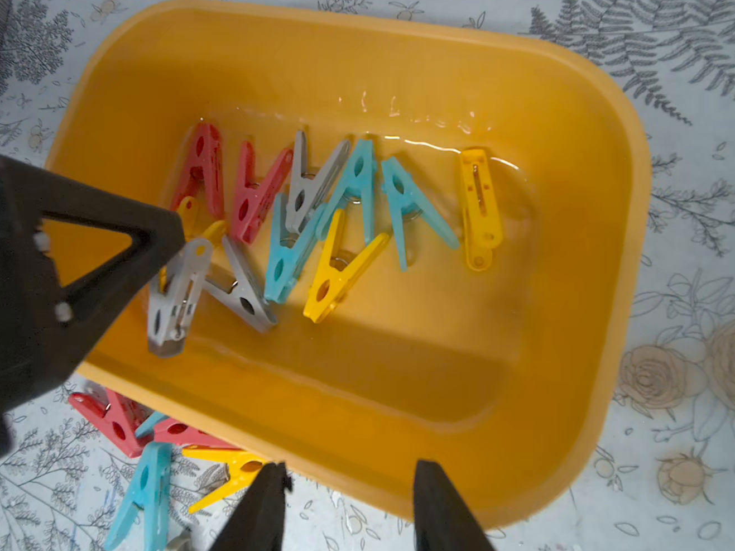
To end up at the yellow clothespin near (483, 228), should the yellow pin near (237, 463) be nudged left or right?
right
Which of these two is closer to the gripper's fingertips: the red clothespin near (255, 195) or the centre-frame yellow-orange plastic tub near (460, 368)?
centre-frame yellow-orange plastic tub
To move away from the yellow clothespin near (483, 228), should the gripper go up or down in the image?
down
Does the yellow pin need to move down or up in the image so that it reaches the yellow clothespin near (483, 228)?
up
